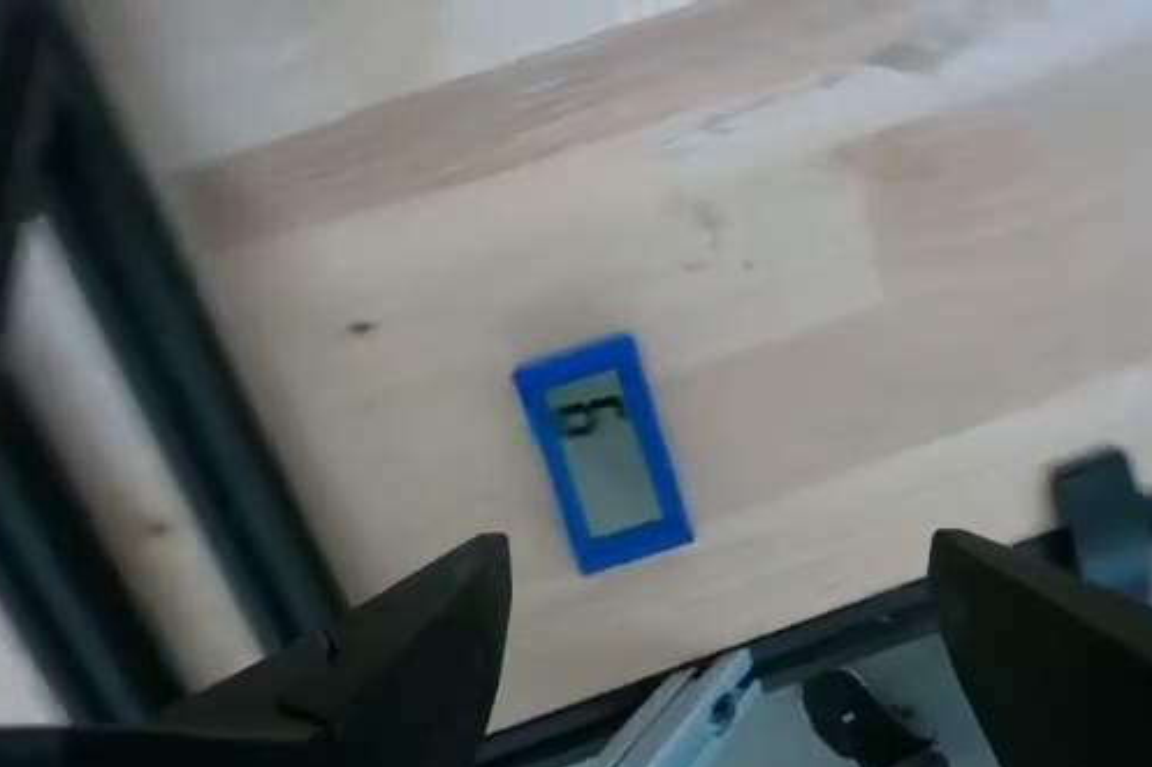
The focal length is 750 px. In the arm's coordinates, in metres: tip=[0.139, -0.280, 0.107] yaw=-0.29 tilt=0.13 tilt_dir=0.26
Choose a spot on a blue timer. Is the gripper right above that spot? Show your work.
Blue timer: at (582, 385)
Where the gripper would land: (646, 391)
Error right in the picture ≈ -0.018 m
Error up in the picture ≈ 0.002 m
Picture right, in the arm's axes = (cos(yaw), sin(yaw)) = (cos(-0.29), sin(-0.29)) = (0.958, -0.286)
Picture up, in the arm's axes = (-sin(yaw), cos(yaw)) = (0.286, 0.958)
Move = error right × picture right + error up × picture up = -0.018 × (0.958, -0.286) + 0.002 × (0.286, 0.958) = (-0.017, 0.007) m
Target = tip + move = (0.139, -0.280) + (-0.017, 0.007) = (0.122, -0.273) m
Length of the move = √((-0.017)² + 0.007²) = 0.018 m
Lined up (within 0.02 m)? 0.018 < 0.02, so yes
